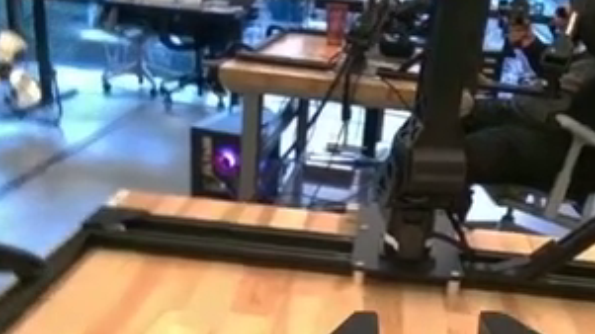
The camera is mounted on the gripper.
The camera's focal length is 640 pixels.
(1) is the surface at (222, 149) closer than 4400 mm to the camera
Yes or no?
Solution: yes
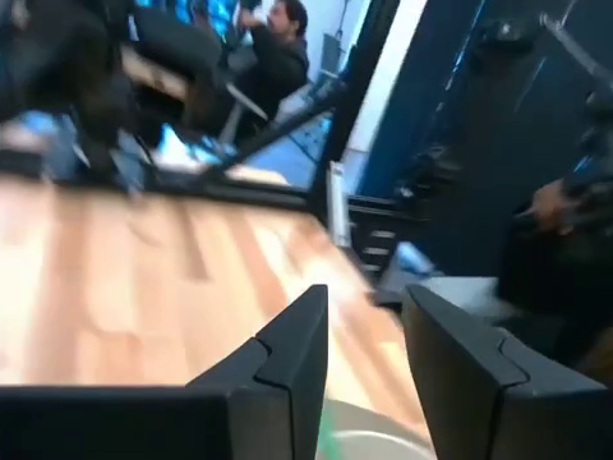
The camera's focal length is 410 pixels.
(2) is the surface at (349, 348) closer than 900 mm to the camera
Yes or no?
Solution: yes
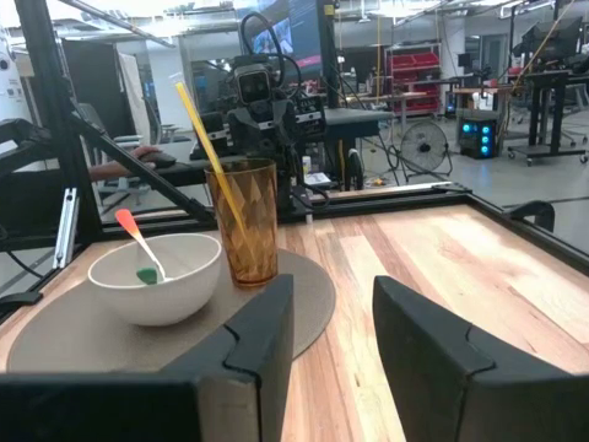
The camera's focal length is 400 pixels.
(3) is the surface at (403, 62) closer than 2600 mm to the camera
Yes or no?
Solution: no
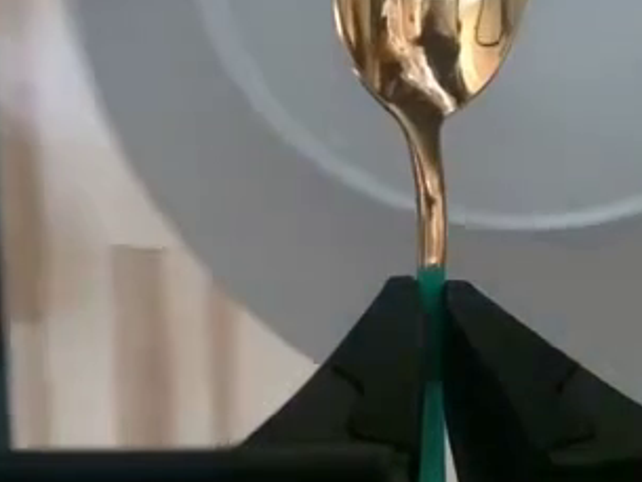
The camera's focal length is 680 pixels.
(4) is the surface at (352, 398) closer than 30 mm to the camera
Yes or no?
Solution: no
